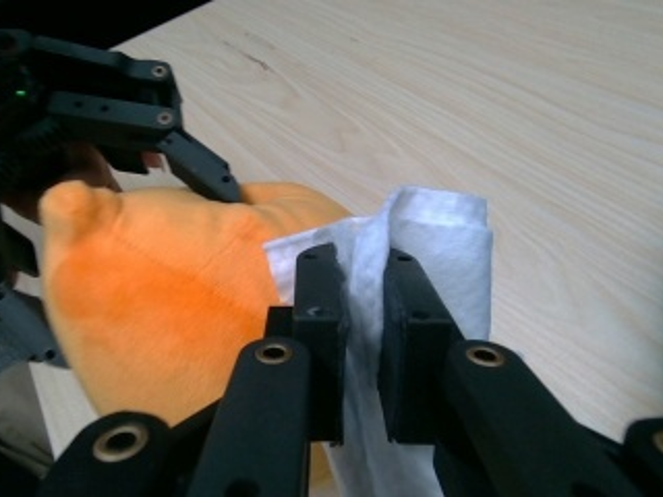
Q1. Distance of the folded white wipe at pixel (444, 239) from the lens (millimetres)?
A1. 114 mm

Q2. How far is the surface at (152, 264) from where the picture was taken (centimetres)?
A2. 13 cm

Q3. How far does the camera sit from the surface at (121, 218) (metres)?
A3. 0.13 m

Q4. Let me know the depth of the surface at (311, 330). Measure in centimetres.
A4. 7 cm

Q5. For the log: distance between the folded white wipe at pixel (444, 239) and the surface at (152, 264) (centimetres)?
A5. 8 cm

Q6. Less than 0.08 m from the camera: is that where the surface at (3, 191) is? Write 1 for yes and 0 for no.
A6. 0

